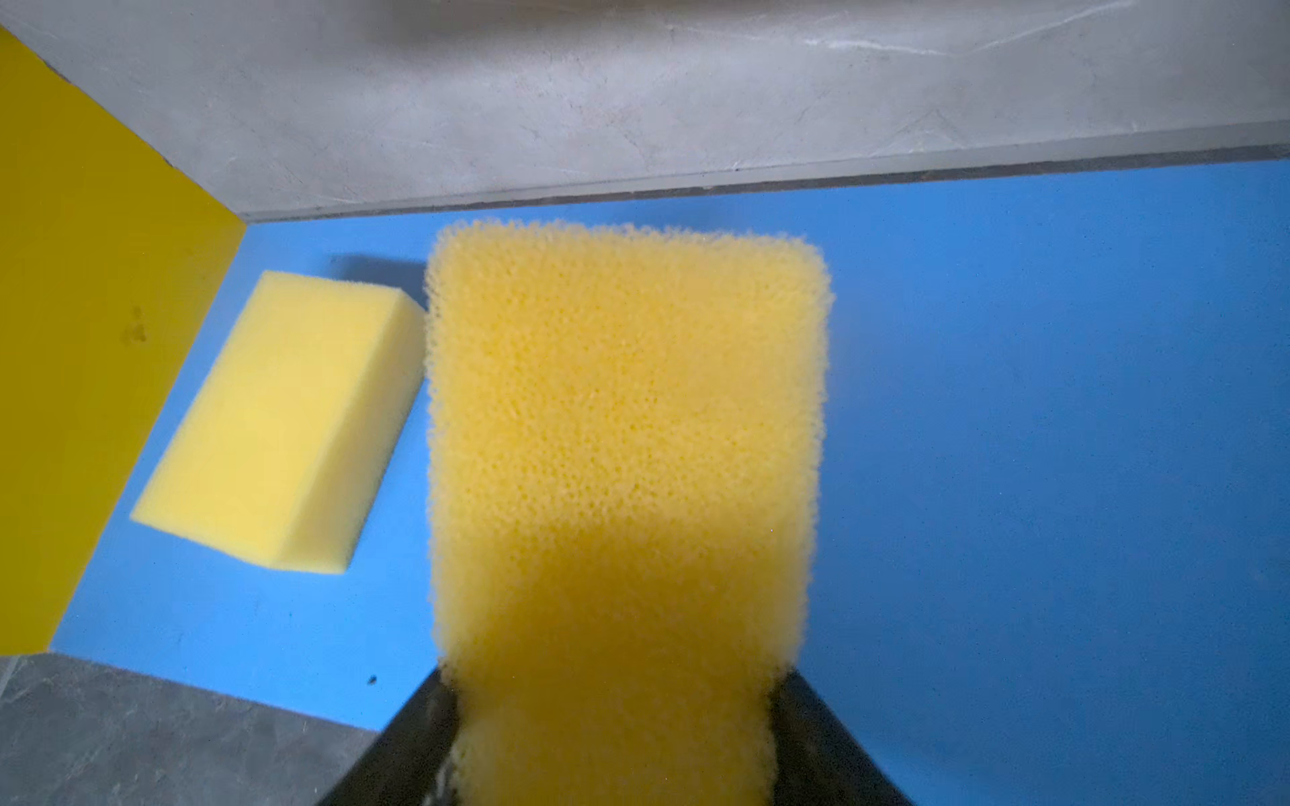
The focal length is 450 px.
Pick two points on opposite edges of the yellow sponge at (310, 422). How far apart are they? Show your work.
Actual span ≈ 7.5 cm
Edges: (206, 380), (389, 454)
Span in the image = √((389 − 206)² + (454 − 380)²) = 197 px
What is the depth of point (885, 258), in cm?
16.6
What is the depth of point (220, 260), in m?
0.240
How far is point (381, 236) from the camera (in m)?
0.228
